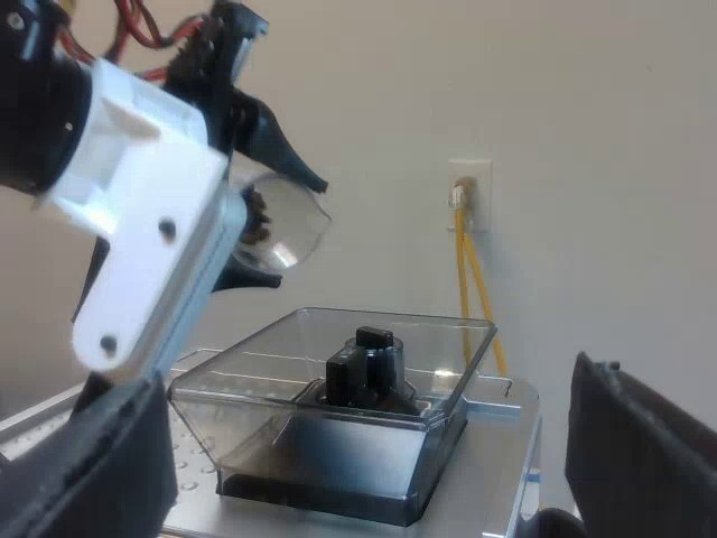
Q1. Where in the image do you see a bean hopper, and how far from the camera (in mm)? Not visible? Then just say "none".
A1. [280, 437], 309 millimetres

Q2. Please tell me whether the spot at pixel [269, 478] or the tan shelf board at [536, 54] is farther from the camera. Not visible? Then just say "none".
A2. none

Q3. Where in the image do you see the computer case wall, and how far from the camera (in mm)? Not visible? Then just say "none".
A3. none

